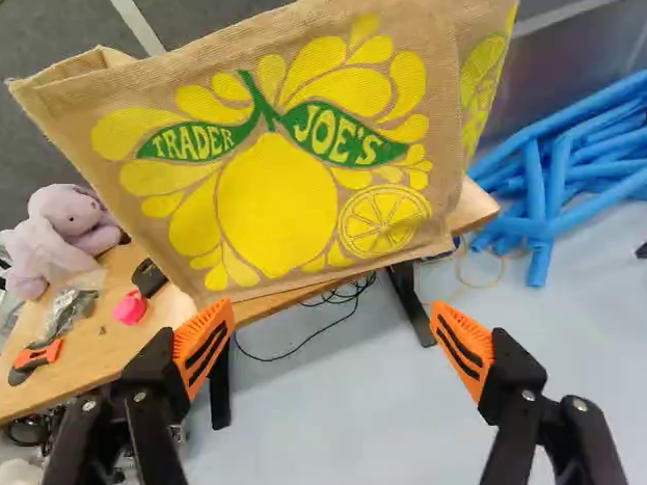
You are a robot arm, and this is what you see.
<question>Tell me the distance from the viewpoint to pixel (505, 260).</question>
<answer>40.4 inches.</answer>
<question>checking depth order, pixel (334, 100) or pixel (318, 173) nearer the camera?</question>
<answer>Pixel (334, 100).</answer>
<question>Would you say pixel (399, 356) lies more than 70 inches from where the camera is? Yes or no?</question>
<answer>No.</answer>
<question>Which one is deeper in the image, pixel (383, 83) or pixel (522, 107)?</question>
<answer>Pixel (522, 107).</answer>
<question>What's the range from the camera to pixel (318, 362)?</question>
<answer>40.0 inches.</answer>
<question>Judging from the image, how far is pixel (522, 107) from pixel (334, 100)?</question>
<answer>51.4 inches.</answer>
